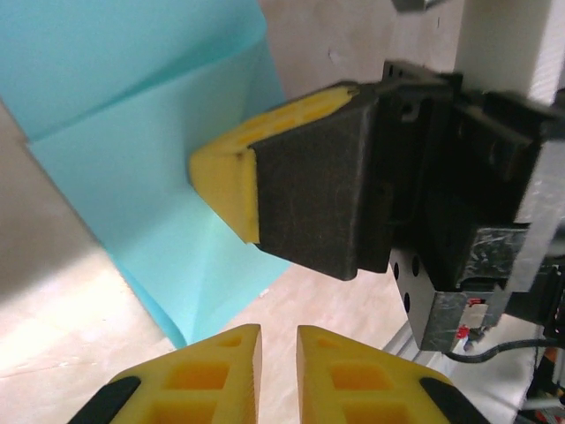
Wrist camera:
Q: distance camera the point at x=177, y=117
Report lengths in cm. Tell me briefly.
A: Close to 13 cm.
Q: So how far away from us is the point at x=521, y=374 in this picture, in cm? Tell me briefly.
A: About 69 cm from the camera.
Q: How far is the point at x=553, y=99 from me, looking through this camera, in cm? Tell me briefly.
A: About 9 cm from the camera.
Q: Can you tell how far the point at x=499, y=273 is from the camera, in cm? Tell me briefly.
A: Close to 8 cm.
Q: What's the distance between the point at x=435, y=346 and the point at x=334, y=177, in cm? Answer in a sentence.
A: My estimate is 6 cm.
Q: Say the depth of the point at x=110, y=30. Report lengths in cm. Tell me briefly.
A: Roughly 11 cm.
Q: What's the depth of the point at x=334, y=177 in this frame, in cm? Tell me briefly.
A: Looks like 10 cm.
